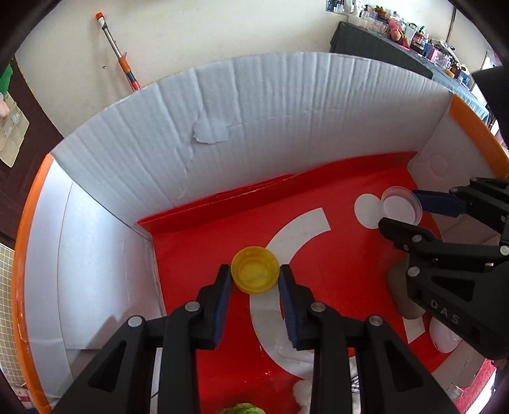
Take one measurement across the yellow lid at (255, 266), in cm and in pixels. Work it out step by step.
Real size ≈ 3.1 cm
Edges: (255, 246), (255, 294)
Size in pixels = 294 - 246 = 48 px
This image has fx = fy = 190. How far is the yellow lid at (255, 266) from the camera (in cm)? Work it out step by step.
Distance = focal length × real size / size in pixels = 190 × 3.1 / 48 = 12.3 cm
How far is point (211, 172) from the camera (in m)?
0.107
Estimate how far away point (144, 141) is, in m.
0.073
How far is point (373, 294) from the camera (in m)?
0.114
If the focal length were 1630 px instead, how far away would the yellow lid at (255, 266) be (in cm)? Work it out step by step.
Distance = focal length × real size / size in pixels = 1630 × 3.1 / 48 = 105.3 cm
